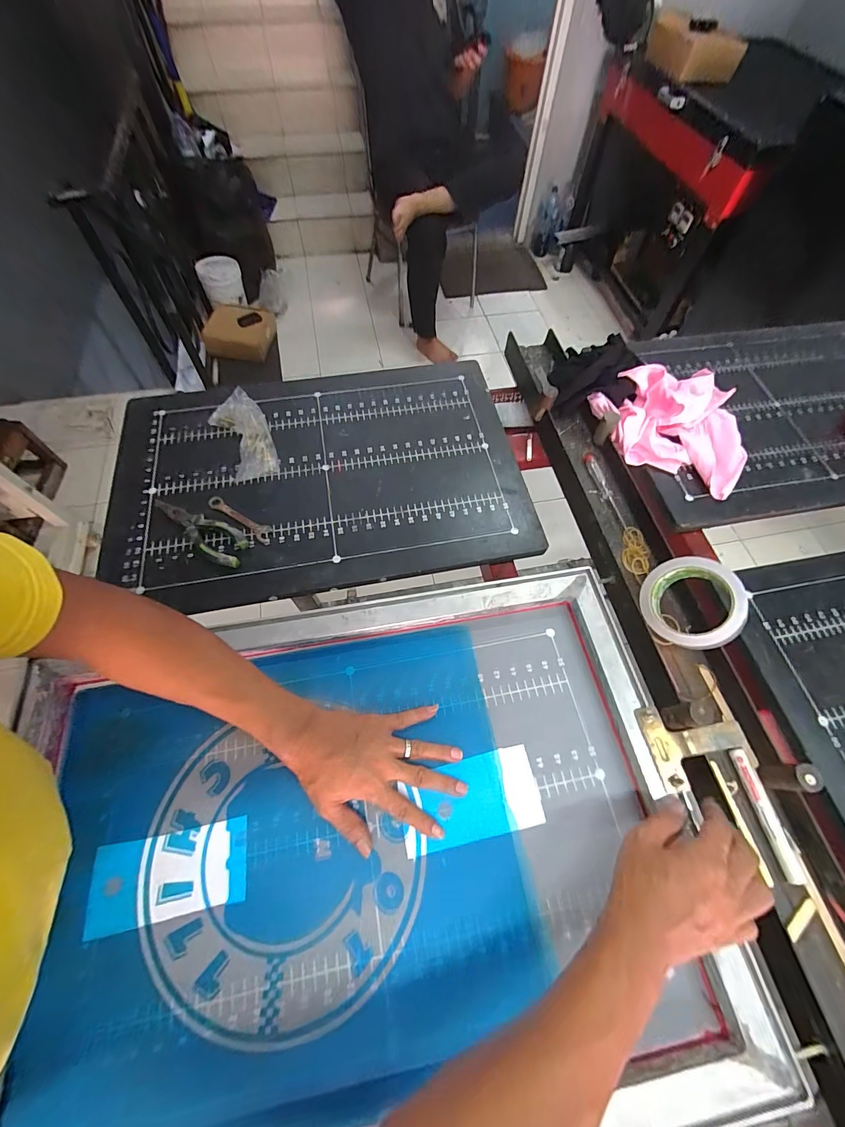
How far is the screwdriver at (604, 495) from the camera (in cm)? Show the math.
Edges: (585, 452), (624, 530)
Actual span parallel to the image plane ≈ 12.8 cm
Span in the image = √((624 - 585)² + (530 - 452)²) = 87 px
Focal length ≈ 400 px
Distance from the camera = focal length × actual span / span in the image = 400 × 12.8 / 87 = 58.9 cm
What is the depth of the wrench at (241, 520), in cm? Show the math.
Edges: (208, 502), (270, 538)
Actual span parallel to the image plane ≈ 10.0 cm
Span in the image = √((270 - 208)² + (538 - 502)²) = 72 px
Distance from the camera = focal length × actual span / span in the image = 400 × 10.0 / 72 = 55.6 cm
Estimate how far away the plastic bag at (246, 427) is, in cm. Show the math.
Edges: (236, 388), (276, 475)
Actual span parallel to the image plane ≈ 14.6 cm
Span in the image = √((276 - 236)² + (475 - 388)²) = 96 px
Distance from the camera = focal length × actual span / span in the image = 400 × 14.6 / 96 = 60.8 cm
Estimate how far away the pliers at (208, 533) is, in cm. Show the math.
Edges: (155, 499), (246, 549)
Actual span parallel to the image plane ≈ 14.1 cm
Span in the image = √((246 - 155)² + (549 - 499)²) = 104 px
Distance from the camera = focal length × actual span / span in the image = 400 × 14.1 / 104 = 54.2 cm
